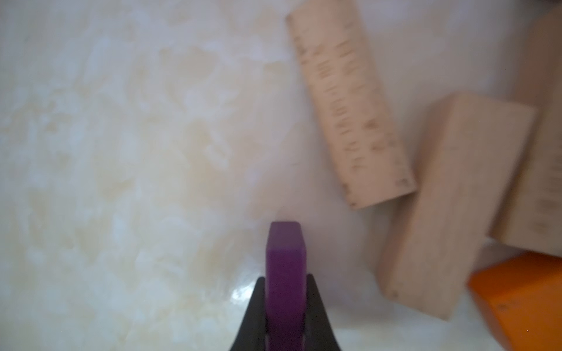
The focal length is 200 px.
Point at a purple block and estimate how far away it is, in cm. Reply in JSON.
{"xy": [285, 251], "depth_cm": 7.1}
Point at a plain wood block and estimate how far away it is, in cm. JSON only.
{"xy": [479, 128], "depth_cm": 6.7}
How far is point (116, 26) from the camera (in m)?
0.11
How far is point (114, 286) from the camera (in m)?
0.13
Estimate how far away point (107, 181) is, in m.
0.12
